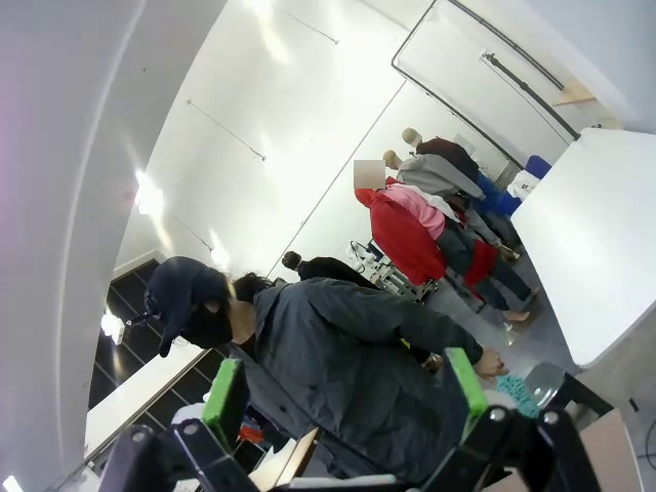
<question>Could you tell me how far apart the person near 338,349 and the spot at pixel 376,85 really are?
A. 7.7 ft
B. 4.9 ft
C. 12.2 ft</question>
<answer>C. 12.2 ft</answer>
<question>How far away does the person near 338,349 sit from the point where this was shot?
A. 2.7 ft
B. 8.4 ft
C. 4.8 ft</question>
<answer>A. 2.7 ft</answer>
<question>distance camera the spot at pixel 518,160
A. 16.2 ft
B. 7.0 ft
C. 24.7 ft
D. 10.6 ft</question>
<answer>D. 10.6 ft</answer>
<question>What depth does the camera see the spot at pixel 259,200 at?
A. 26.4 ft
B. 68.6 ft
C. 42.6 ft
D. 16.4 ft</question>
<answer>D. 16.4 ft</answer>
